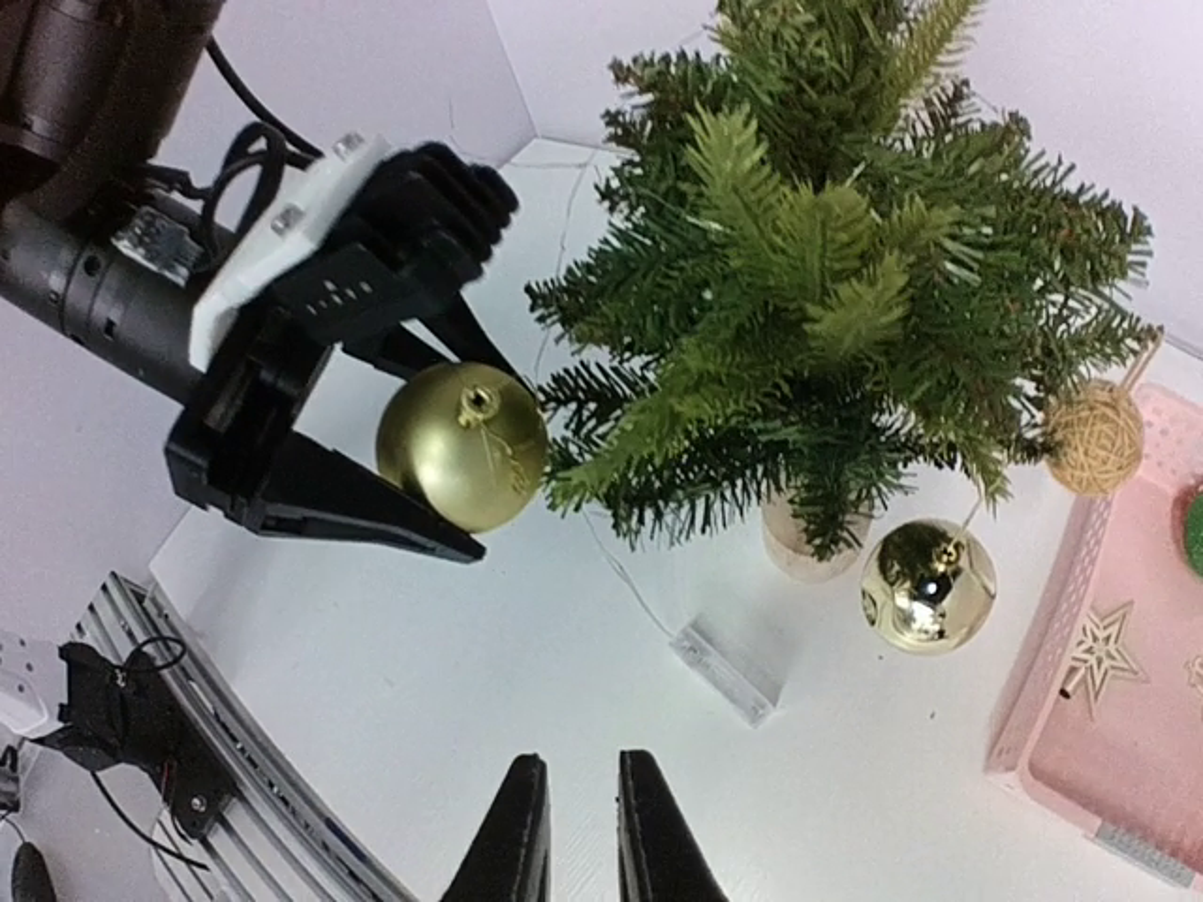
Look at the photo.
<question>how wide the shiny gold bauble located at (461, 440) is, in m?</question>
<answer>0.053 meters</answer>
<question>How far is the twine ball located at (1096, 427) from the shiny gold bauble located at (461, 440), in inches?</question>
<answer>10.5 inches</answer>
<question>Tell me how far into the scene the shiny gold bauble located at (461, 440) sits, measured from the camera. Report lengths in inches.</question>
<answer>7.4 inches</answer>
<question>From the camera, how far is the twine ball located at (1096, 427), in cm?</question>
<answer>22.6 centimeters</answer>
